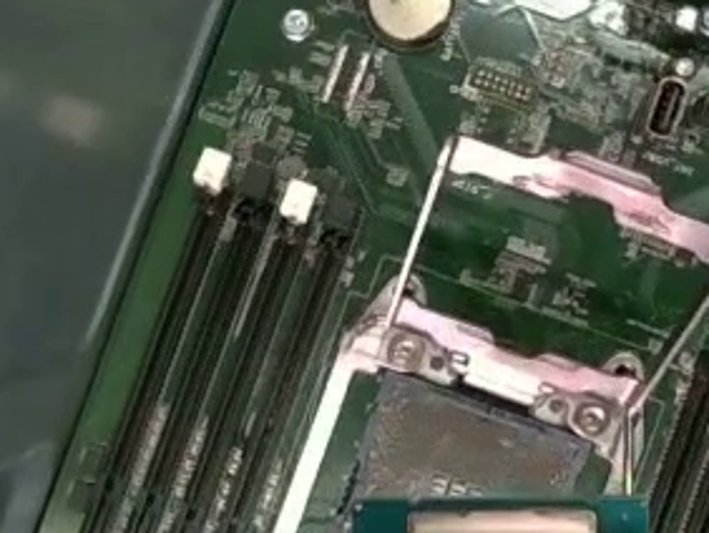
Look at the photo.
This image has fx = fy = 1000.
Question: does the camera sit more than 18 in from the surface at (106, 134)
Answer: no

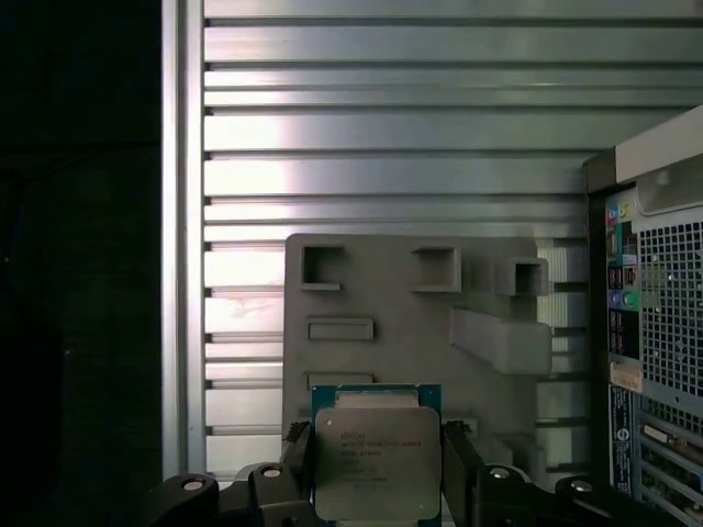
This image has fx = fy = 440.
Question: does the camera sit more than 10 in from the surface at (414, 449)
Answer: no

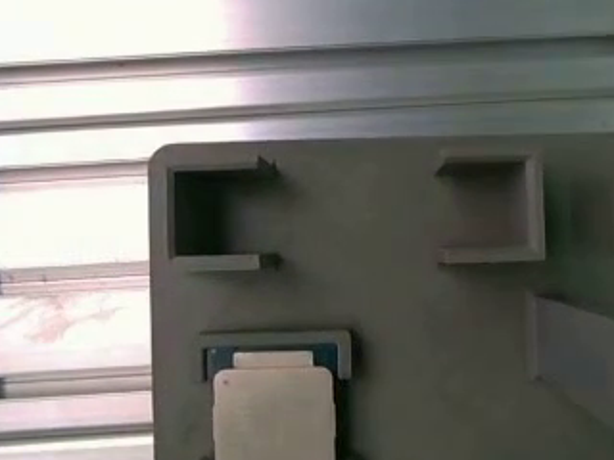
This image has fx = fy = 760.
Question: does the camera sit more than 20 in from the surface at (265, 125)
Answer: no

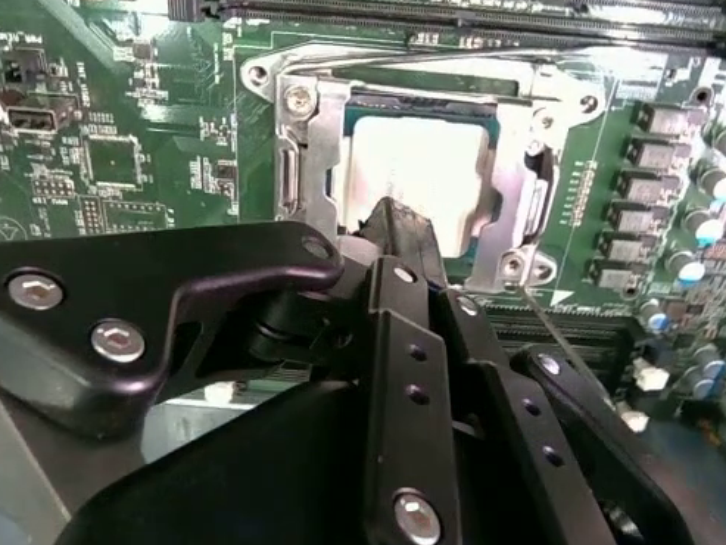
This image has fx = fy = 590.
Question: does the camera sit more than 10 in from the surface at (351, 239)
Answer: no

